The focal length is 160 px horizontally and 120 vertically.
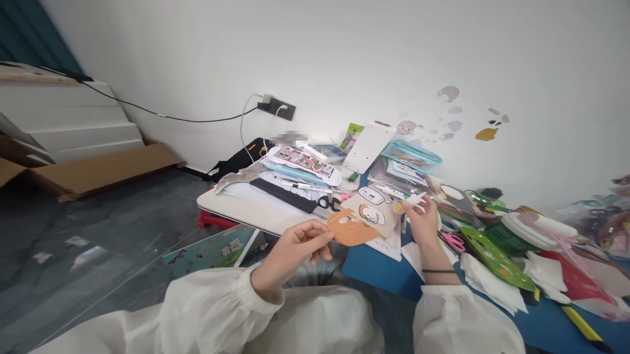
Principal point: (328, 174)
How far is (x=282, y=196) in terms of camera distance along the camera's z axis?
0.352m

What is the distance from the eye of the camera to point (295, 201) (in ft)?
1.146

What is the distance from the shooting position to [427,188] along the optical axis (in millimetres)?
530

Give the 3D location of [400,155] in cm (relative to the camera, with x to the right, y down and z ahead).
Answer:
(28.5, -9.9, 61.5)

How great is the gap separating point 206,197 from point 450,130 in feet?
2.755

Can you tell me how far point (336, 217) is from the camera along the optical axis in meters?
0.235

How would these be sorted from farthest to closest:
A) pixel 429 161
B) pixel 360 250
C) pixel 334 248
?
1. pixel 429 161
2. pixel 334 248
3. pixel 360 250

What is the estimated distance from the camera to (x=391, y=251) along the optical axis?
31.6 cm

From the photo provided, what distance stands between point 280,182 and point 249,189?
2.89 inches

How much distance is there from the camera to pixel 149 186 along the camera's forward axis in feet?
3.791

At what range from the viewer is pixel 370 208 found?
0.390 metres

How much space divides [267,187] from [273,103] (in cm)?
58.7

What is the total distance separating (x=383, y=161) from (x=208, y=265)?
104.5 cm

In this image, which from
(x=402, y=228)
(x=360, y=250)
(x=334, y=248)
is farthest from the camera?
(x=334, y=248)

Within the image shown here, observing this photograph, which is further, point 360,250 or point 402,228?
point 402,228

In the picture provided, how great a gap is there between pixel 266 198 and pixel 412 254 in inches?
13.76

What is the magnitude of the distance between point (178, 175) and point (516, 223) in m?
1.895

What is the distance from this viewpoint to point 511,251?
433 millimetres

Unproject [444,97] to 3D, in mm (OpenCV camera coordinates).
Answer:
(411, -363, 553)

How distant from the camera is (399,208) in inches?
15.80

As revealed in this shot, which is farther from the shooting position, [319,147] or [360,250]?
[319,147]

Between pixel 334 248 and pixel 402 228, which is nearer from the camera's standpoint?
pixel 402 228

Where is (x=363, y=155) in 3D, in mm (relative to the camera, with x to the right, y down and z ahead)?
(121, -87, 545)
